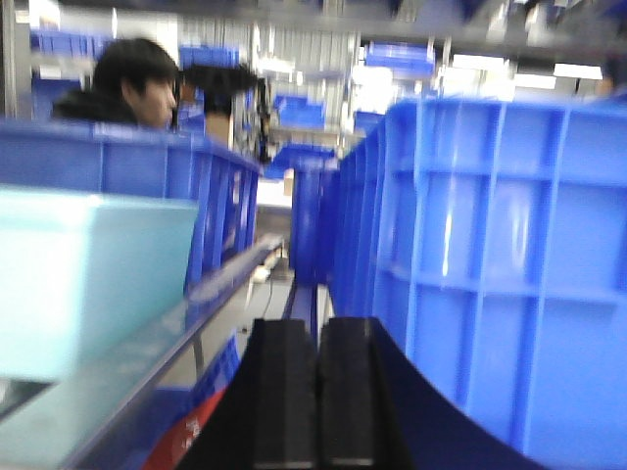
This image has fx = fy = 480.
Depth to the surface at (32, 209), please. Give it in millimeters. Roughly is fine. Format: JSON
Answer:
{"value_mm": 275}
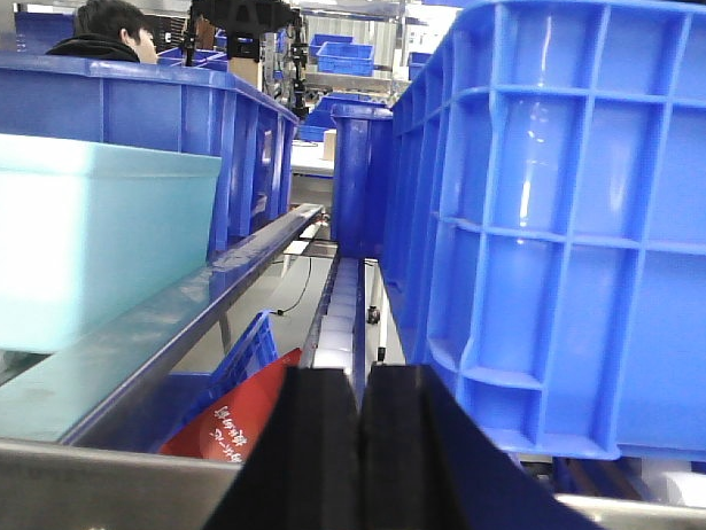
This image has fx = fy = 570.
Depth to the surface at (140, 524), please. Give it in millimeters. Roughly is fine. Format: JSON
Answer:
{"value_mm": 181}
